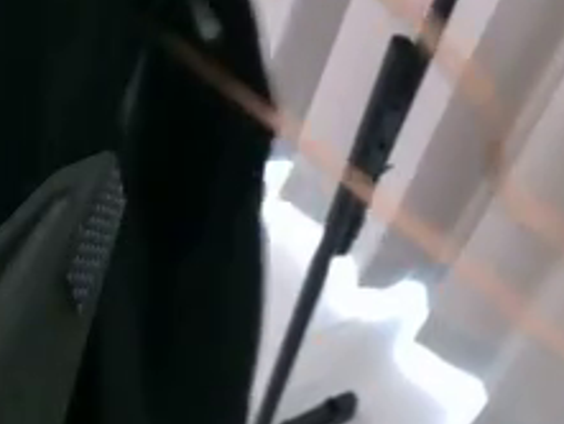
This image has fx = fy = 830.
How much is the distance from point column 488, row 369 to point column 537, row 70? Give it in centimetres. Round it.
48

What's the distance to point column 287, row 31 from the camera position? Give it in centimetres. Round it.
156

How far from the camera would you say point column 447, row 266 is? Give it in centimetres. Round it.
136

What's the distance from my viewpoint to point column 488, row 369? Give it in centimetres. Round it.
130

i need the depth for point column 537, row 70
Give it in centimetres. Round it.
117

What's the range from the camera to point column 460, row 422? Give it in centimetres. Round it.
132

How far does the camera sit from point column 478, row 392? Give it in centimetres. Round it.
131

